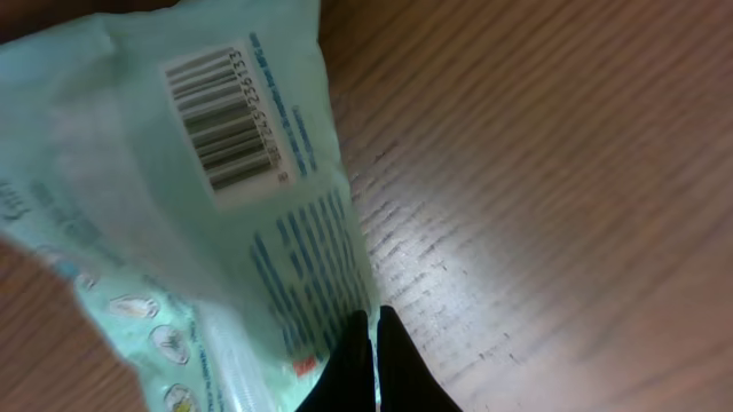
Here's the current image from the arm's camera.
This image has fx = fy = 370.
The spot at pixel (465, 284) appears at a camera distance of 127 millimeters.
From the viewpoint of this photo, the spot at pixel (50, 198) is 86 millimeters away.
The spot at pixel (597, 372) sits 158 millimeters from the camera.
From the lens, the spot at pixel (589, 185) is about 117 millimeters away.
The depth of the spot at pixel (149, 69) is 80 millimeters.
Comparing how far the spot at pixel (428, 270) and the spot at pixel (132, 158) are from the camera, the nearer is the spot at pixel (132, 158).
